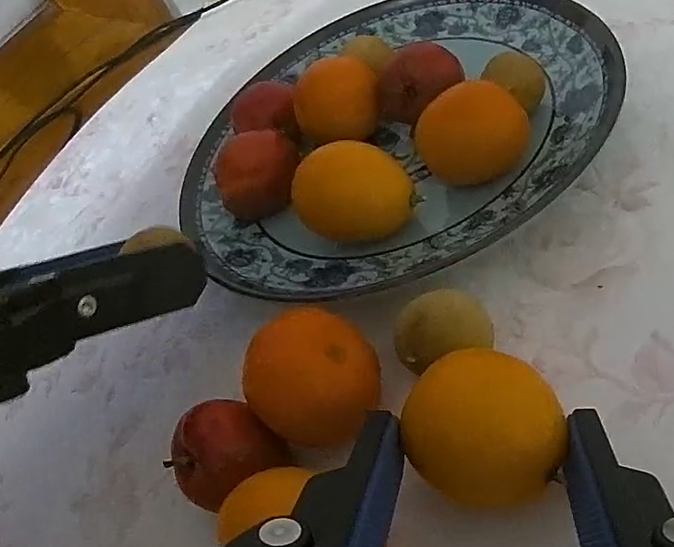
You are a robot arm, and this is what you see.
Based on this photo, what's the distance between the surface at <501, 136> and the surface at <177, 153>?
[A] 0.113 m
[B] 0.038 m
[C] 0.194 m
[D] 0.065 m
C
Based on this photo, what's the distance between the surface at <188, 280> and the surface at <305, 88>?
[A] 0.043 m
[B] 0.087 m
B
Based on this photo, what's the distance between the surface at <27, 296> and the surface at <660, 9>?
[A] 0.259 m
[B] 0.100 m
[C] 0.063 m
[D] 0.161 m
A
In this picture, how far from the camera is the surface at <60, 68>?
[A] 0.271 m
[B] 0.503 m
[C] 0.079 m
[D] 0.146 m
B
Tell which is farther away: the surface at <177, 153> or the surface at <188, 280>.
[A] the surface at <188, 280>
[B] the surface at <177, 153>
B
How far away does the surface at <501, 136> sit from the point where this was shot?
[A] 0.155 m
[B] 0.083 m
A
